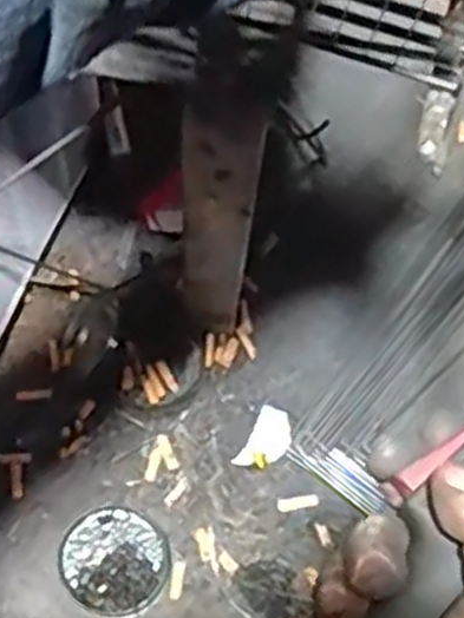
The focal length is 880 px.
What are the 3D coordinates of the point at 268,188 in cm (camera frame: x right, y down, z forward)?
(3.5, -11.7, 90.0)

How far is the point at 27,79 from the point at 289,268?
667mm

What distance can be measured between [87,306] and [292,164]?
0.246m

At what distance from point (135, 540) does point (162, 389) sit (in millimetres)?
146

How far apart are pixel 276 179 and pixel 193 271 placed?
8.90 inches

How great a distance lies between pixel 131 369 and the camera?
818 mm

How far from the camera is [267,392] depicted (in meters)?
0.837

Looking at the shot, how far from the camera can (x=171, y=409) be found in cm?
81.5

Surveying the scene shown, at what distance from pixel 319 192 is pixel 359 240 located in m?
0.063

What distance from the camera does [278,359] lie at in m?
0.853

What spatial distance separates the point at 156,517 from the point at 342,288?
0.965ft

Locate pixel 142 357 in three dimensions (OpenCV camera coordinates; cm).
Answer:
(-8.5, 4.7, 82.4)

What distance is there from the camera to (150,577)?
2.405 feet

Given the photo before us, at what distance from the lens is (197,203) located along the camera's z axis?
62.0cm

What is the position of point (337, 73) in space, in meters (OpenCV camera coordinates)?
(0.105, -0.235, 0.943)

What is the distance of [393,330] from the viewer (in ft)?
2.875

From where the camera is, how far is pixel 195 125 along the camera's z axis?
1.772 feet

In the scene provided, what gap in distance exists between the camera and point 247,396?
83.2 cm
